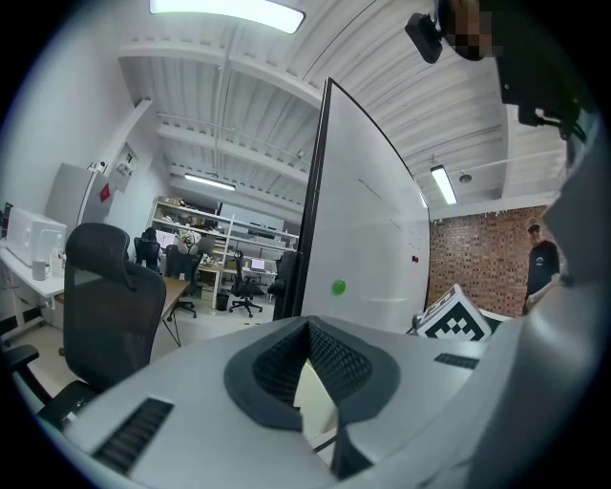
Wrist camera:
the spot at (382, 245)-the spot at (269, 308) closer to camera ... spot at (382, 245)
the spot at (343, 202)-the spot at (283, 221) closer to camera ... spot at (343, 202)
the spot at (307, 324)-the spot at (394, 267) closer to camera ... spot at (307, 324)
real distance the spot at (269, 308) to the spot at (199, 218) (inches) ... 122.3
